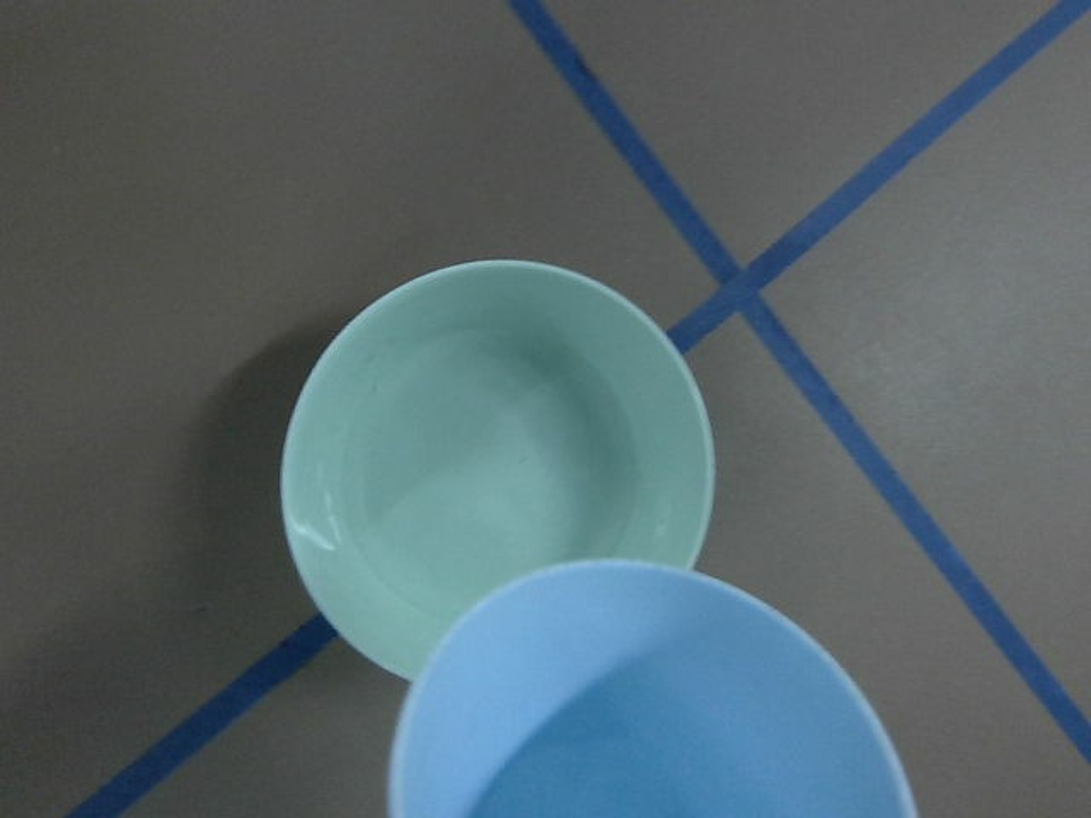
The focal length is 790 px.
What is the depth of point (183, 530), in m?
0.246
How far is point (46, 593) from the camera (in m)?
0.238
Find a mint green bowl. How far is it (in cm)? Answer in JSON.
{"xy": [502, 425], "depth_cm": 25.9}
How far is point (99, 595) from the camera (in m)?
0.240
